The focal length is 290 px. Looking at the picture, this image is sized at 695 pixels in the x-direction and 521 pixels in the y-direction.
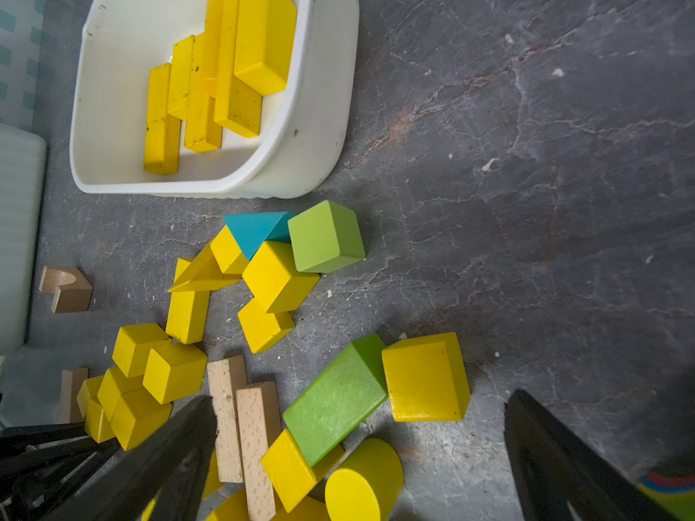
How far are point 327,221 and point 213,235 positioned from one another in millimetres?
138

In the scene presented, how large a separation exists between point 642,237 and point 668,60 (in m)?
0.067

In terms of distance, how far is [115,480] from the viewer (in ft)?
0.209

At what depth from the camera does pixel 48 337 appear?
416mm

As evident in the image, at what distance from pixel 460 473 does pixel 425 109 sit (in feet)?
0.585

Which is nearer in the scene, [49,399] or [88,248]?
[88,248]

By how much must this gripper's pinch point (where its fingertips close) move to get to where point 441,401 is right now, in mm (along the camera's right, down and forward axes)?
(36, 7, 26)

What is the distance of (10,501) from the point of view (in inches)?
9.22

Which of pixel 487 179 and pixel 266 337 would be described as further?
pixel 266 337

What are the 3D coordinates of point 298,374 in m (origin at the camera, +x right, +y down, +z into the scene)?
(-0.032, 0.071, 0.197)

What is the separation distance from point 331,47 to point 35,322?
57.1 centimetres

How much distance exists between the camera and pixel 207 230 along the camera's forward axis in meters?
0.255

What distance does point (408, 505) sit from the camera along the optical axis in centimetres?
15.7

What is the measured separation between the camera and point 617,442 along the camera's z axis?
11.6cm

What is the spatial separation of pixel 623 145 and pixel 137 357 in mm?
341

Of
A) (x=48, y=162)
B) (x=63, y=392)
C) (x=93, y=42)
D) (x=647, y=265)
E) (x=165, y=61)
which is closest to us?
(x=647, y=265)

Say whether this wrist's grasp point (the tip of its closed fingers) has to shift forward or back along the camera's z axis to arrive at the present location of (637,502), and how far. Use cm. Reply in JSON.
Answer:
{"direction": "back", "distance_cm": 3.7}

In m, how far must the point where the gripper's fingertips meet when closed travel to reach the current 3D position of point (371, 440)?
0.083

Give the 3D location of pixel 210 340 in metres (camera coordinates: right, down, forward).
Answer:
(-0.112, 0.061, 0.244)

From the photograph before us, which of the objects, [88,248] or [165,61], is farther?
[88,248]

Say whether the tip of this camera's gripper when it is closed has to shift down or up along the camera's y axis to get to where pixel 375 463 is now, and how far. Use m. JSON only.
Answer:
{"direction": "down", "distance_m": 0.046}

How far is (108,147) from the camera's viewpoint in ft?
0.852

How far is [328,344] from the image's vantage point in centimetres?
18.6

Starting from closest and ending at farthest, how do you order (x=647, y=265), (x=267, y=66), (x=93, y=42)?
(x=647, y=265) → (x=267, y=66) → (x=93, y=42)

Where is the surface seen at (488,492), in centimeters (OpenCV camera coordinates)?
(6.6, 10.1, 13.8)

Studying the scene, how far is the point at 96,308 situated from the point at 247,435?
0.278 metres

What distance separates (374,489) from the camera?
0.137 m
